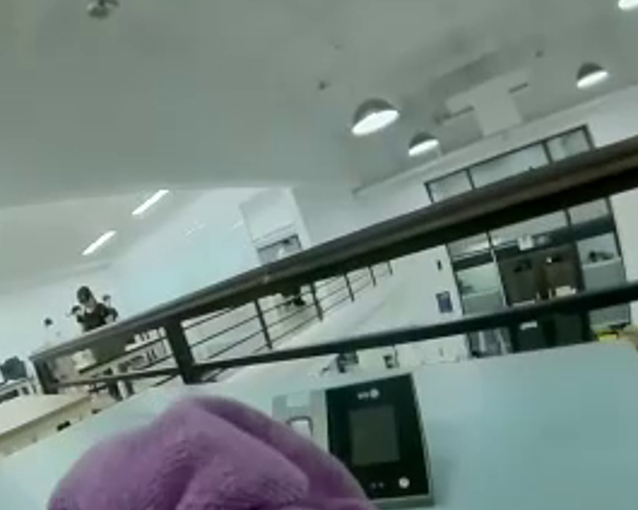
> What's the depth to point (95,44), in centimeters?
256.3 centimeters
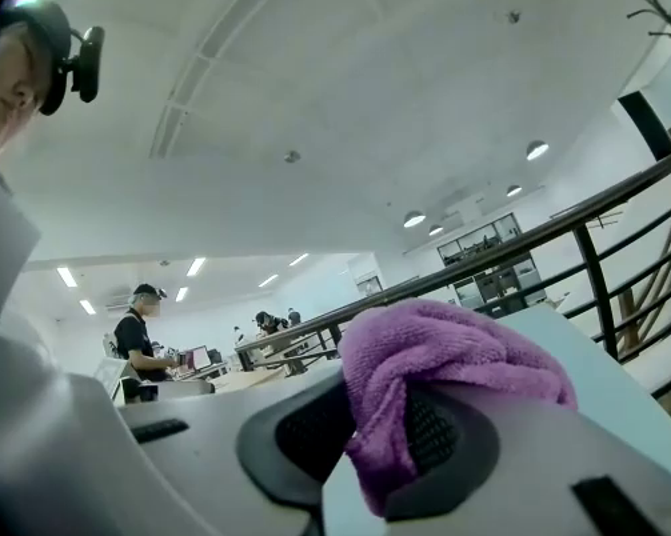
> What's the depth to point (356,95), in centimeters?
220.0 centimeters
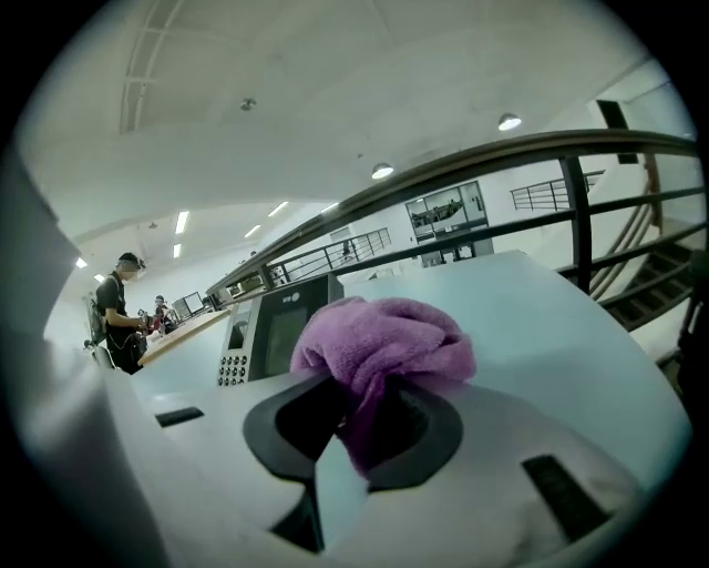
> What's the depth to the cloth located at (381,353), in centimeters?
8.4 centimeters
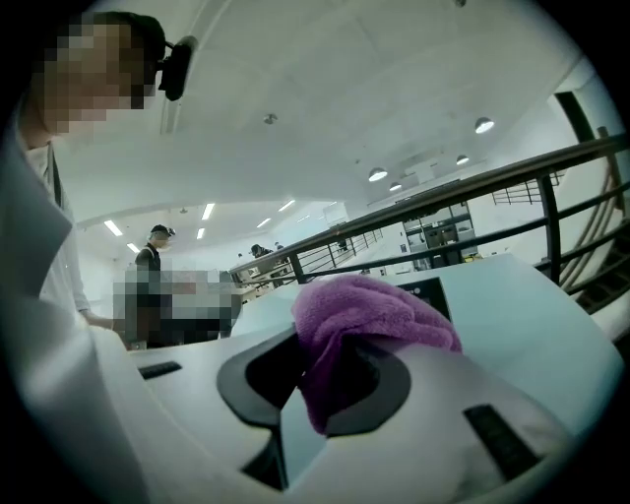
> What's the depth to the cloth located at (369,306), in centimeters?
7.8 centimeters
